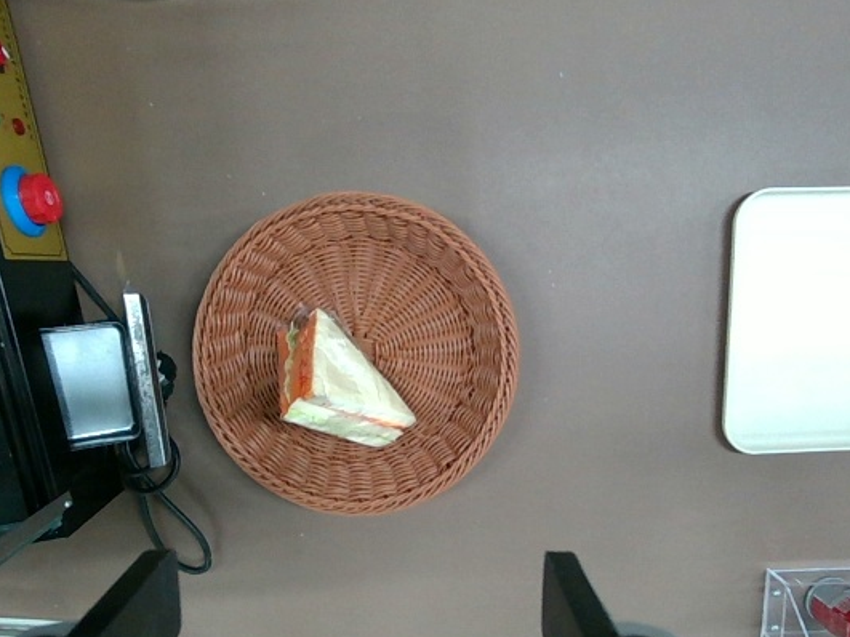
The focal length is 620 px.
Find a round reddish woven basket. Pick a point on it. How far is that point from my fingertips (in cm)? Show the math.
Where the fingertips would meet: pixel (366, 559), depth ≈ 16.3 cm
Round reddish woven basket: pixel (378, 260), depth ≈ 58.3 cm
Ahead = object depth - fingertip depth = 58.3 - 16.3 = 42.0 cm
Right of the fingertips ≈ -2.0 cm
Down from the fingertips ≈ -14.7 cm
Straight-line distance = sqrt(ahead^2 + right^2 + down^2) = sqrt(42.0^2 + (-2.0)^2 + (-14.7)^2) = 44.5 cm
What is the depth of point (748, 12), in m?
0.574
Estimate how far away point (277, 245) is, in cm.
55.9
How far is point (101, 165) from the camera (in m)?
0.575
